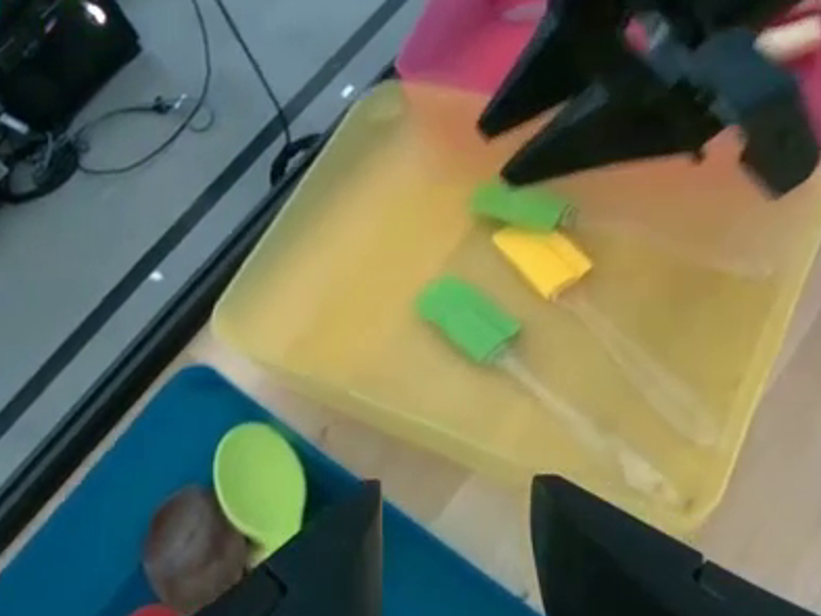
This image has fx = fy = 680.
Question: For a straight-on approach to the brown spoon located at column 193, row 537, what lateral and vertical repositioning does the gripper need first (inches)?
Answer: 4.4 to the left; 5.5 down

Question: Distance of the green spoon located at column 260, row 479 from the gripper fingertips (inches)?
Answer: 9.4

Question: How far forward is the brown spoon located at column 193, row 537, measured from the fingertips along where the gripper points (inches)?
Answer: 8.1

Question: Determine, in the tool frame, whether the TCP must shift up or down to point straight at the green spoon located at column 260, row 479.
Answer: down

